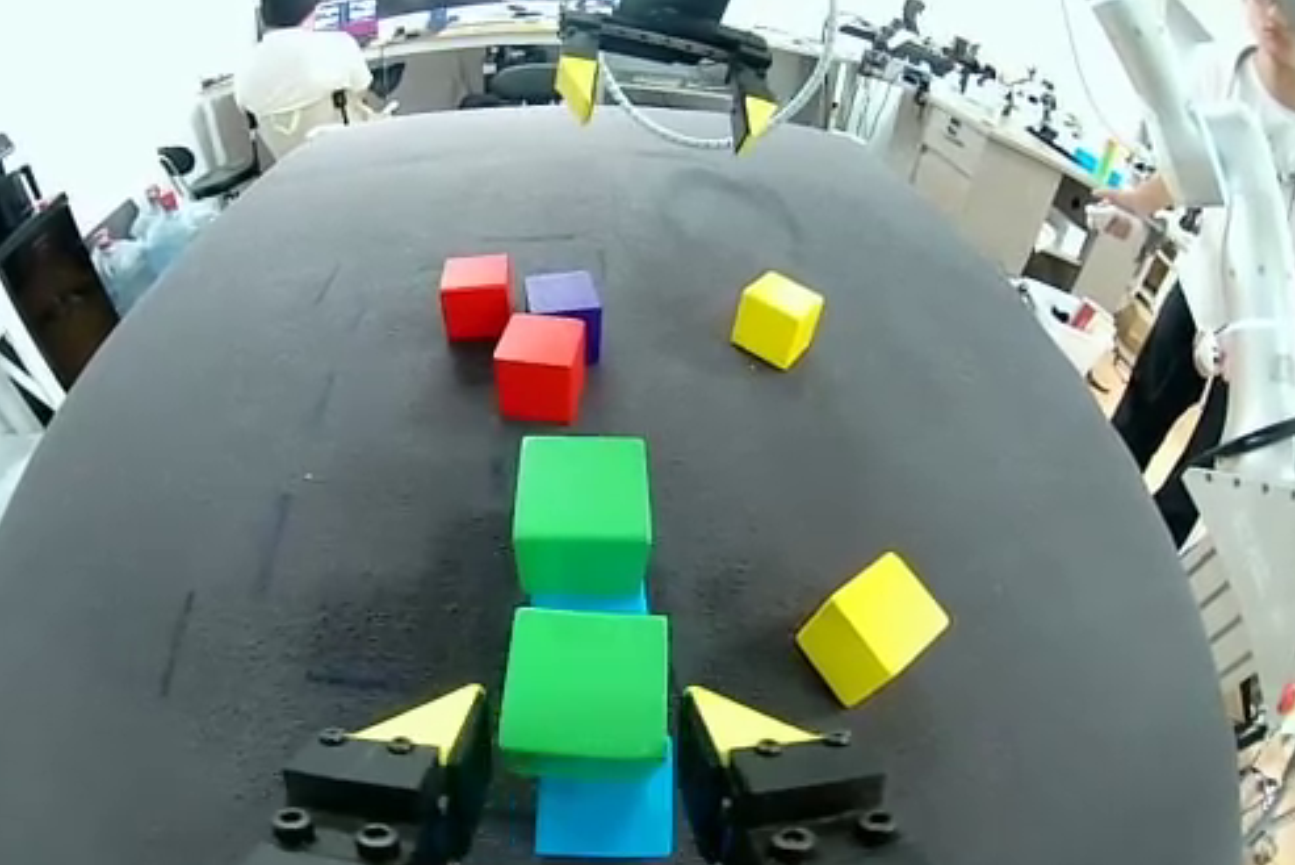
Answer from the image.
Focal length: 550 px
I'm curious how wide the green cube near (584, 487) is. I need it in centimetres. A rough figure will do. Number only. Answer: 3
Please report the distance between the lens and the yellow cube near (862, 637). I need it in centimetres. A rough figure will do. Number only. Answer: 13
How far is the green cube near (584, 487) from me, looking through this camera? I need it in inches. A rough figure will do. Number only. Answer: 5
